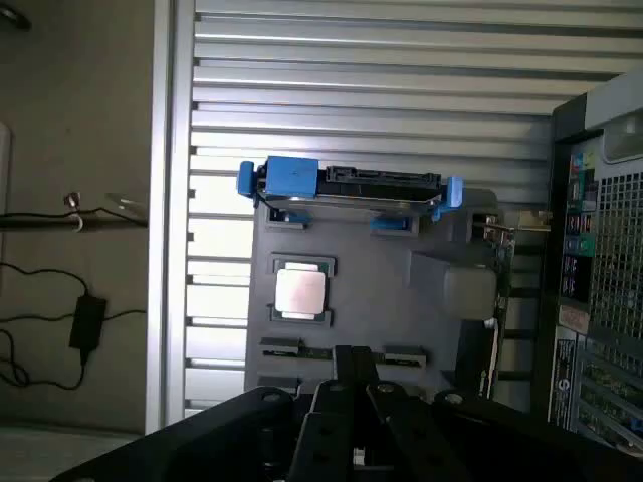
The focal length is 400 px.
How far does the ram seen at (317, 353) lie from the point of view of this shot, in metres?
Roughly 0.358 metres from the viewpoint.
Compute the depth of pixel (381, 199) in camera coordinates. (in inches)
Estimated at 8.1 inches.
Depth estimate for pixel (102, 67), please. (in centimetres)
I'd estimate 125.5 centimetres.
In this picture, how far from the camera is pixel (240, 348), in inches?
Around 14.6 inches.
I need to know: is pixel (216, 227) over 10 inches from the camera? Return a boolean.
True
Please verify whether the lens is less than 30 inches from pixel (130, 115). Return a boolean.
False
